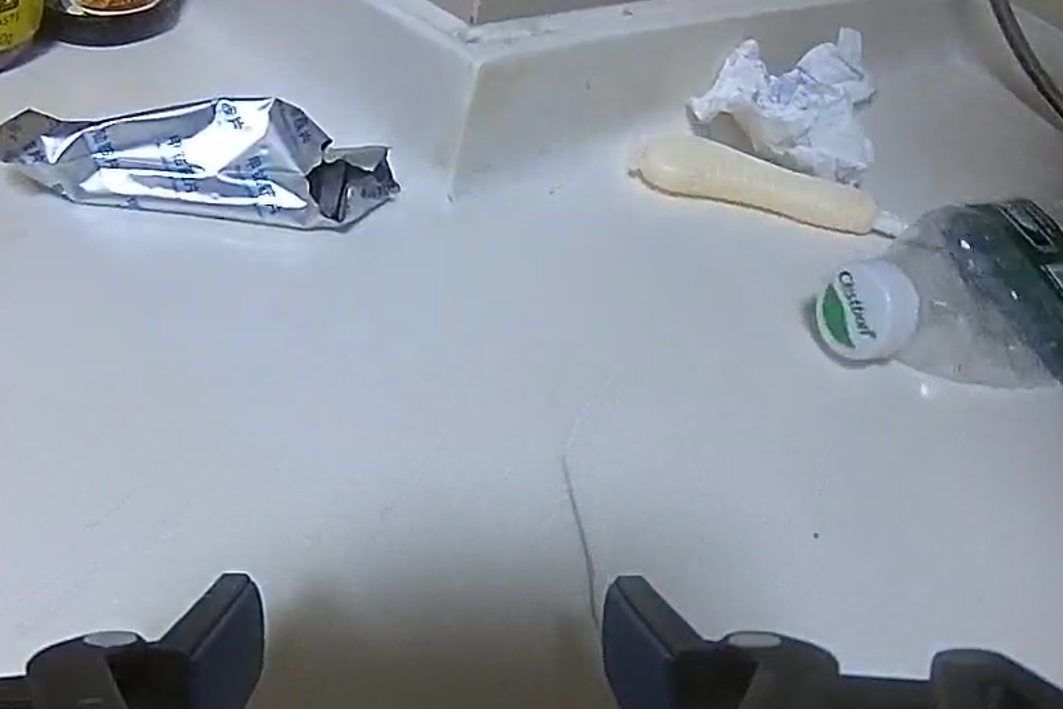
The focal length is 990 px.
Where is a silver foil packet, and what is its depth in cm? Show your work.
Location: (199, 162)
Endpoints: (183, 212), (196, 103)
Apparent size = sqrt((196 - 183)^2 + (212 - 103)^2) = 110 px
Actual size: about 3.6 cm
Distance from the camera = focal length * actual size / apparent size = 990 * 3.6 / 110 = 32.4 cm
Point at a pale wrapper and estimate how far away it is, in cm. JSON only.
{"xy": [757, 182], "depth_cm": 37.2}
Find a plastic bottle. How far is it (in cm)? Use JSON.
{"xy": [989, 291], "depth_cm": 34.7}
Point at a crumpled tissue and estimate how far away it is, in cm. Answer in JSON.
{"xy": [790, 105], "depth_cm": 37.9}
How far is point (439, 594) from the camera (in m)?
0.221
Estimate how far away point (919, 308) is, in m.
0.335
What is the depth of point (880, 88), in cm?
51.2
